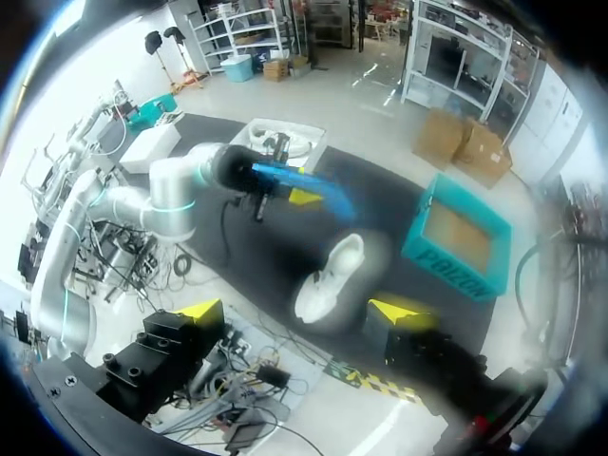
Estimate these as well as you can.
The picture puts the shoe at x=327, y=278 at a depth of 524 millimetres.
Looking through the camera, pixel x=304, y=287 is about 585 millimetres away.
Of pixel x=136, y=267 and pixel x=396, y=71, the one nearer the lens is pixel x=136, y=267.
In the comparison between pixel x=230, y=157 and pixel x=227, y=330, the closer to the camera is pixel x=230, y=157.
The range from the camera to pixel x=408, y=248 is 556 millimetres.
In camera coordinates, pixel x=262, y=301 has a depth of 604 millimetres.
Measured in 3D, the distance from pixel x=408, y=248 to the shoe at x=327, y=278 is 280 millimetres.
